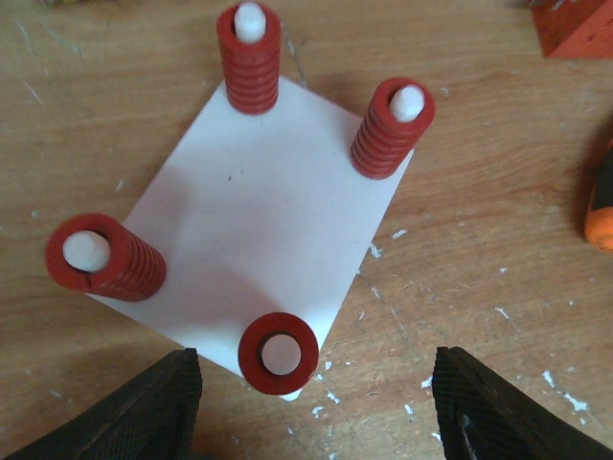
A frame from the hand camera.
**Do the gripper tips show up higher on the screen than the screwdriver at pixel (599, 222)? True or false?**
false

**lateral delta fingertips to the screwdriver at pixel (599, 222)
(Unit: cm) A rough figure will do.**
17 cm to the right

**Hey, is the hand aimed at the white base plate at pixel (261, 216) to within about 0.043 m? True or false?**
true

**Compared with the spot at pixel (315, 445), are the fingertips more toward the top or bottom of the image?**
top

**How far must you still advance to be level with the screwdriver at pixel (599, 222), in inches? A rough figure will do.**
about 5 in

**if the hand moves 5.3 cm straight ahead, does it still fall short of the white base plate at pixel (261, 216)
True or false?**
true

